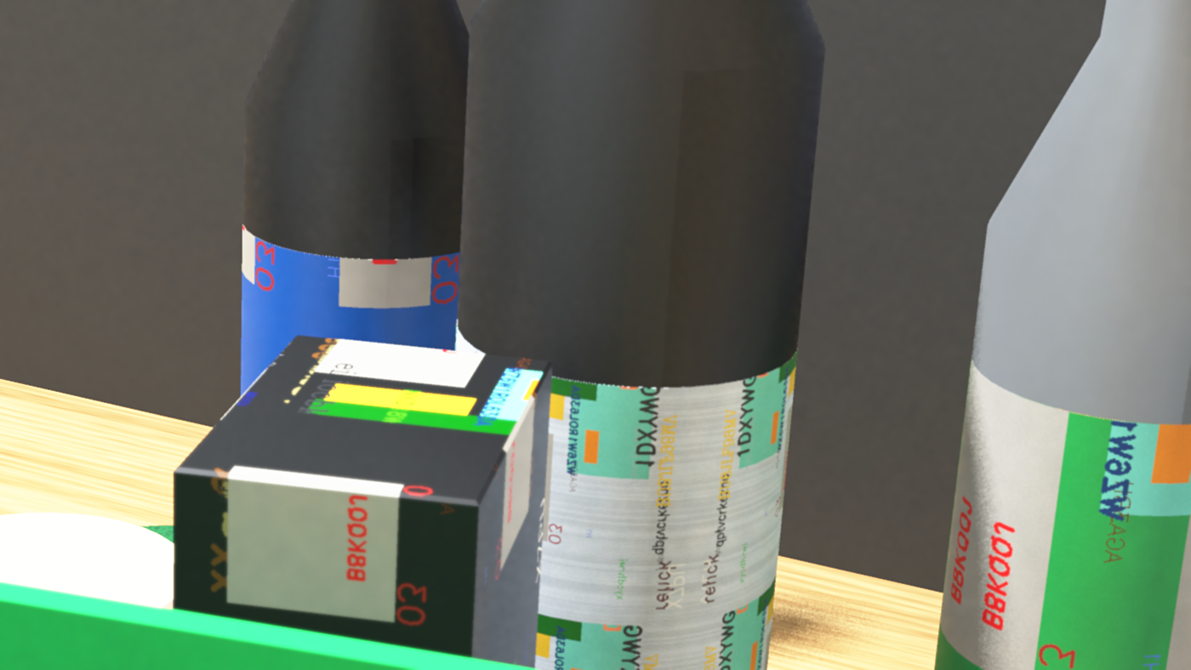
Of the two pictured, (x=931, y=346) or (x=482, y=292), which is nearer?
(x=482, y=292)

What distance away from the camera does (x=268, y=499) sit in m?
0.42

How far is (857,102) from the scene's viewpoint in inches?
30.10

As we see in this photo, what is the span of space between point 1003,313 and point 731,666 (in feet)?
0.37

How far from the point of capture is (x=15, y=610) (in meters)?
0.36

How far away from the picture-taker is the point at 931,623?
2.542 ft

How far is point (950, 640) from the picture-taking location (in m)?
0.59

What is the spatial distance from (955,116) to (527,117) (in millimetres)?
275

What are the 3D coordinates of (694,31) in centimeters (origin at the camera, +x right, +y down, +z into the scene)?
(2.3, -7.0, 50.5)

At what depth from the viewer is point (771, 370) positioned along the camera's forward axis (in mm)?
544

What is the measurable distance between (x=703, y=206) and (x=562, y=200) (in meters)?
0.03

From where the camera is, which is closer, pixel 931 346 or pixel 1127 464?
pixel 1127 464

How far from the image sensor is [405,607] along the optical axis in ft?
1.38

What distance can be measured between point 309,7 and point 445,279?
3.45 inches

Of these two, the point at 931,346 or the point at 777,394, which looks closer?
the point at 777,394

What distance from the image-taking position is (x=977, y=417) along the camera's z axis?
22.42 inches

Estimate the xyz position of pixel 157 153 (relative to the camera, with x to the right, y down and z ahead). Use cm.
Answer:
(-17.7, -7.3, 89.0)

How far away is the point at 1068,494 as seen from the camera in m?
0.55

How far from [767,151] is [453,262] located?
0.15 meters

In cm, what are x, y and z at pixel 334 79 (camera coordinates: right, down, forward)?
(-7.4, -7.2, 62.4)

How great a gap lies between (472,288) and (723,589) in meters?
0.10
